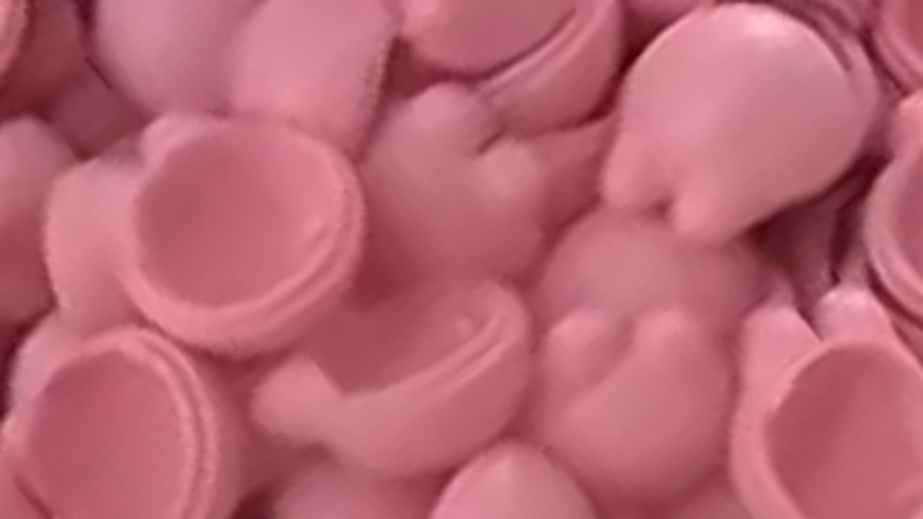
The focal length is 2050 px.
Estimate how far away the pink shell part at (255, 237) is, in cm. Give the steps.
Opposite edges: (117, 234), (366, 234)
True span ≈ 3.0 cm
Span in the image = 366 - 117 = 249 px
Depth = focal length × true span / span in the image = 2050 × 3.0 / 249 = 24.7 cm
